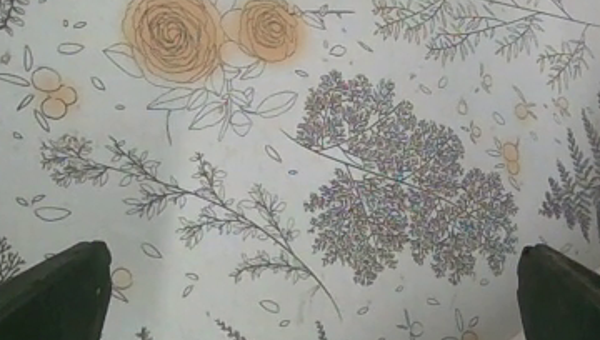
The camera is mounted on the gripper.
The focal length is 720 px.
> What is the direct line distance between the surface at [4, 122] and the surface at [589, 192]? Round it.
29cm
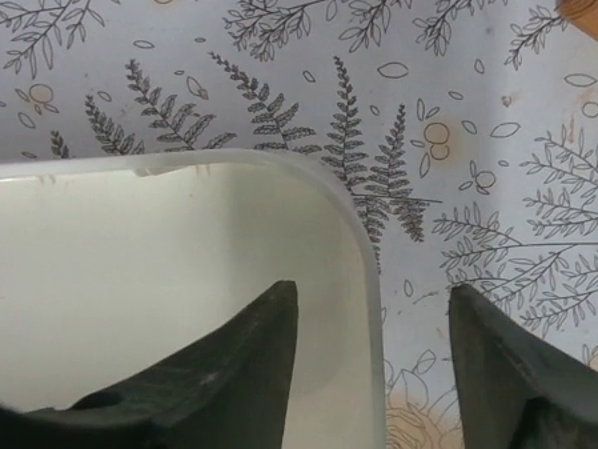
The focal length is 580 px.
> What is the direct line distance between the surface at [252, 200] and the surface at [277, 27]? Round it.
6cm
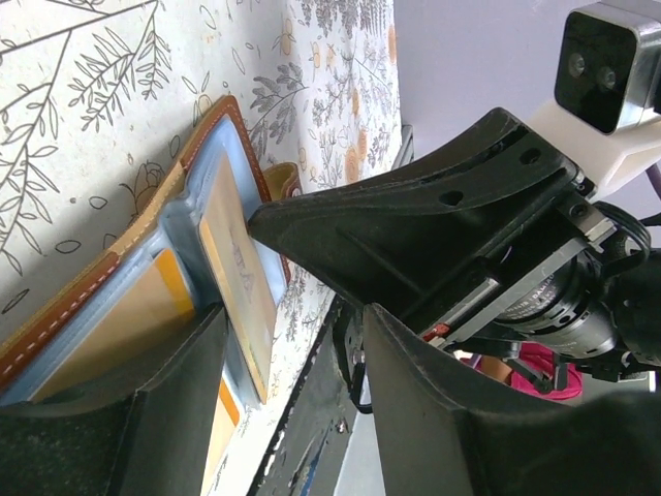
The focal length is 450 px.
> What is the direct line distance between the surface at [300, 95] and the surface at [278, 250]? Round it.
11cm
